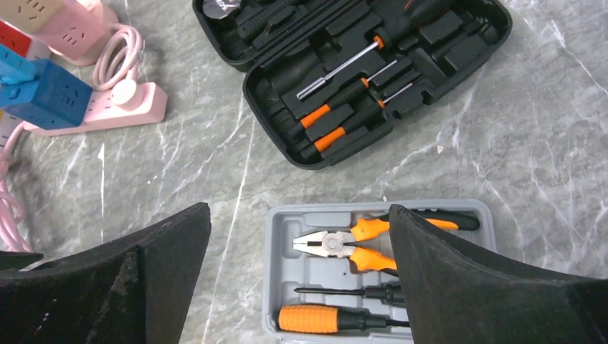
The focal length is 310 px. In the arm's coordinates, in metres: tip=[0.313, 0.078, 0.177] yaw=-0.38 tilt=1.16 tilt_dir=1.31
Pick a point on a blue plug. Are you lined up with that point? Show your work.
Blue plug: pixel (18, 69)
Going straight down, the gripper lands at: (347, 232)
Gap right in the image ≈ -0.320 m
Gap up in the image ≈ 0.166 m
Image right, in the arm's axes = (cos(yaw), sin(yaw)) = (cos(-0.38), sin(-0.38)) = (0.929, -0.371)
Image up, in the arm's axes = (-sin(yaw), cos(yaw)) = (0.371, 0.929)
Move = gap right × image right + gap up × image up = -0.320 × (0.929, -0.371) + 0.166 × (0.371, 0.929) = (-0.236, 0.273) m
New position = tip + move = (0.313, 0.078) + (-0.236, 0.273) = (0.077, 0.351) m
Distance to move = √((-0.236)² + 0.273²) = 0.361 m
Lined up (within 0.02 m)? 0.361 ≥ 0.02, so no
